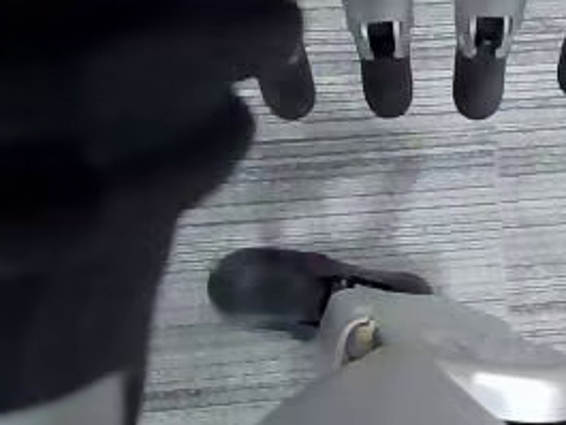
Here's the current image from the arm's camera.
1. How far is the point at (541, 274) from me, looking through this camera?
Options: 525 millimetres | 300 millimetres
525 millimetres
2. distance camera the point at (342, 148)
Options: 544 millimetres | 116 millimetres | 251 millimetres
544 millimetres
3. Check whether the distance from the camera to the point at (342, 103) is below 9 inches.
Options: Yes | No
No
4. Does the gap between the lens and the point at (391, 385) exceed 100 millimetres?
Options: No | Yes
Yes
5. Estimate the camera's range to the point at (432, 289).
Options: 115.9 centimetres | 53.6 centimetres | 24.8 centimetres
53.6 centimetres
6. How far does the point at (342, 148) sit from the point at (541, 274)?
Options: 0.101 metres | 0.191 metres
0.191 metres
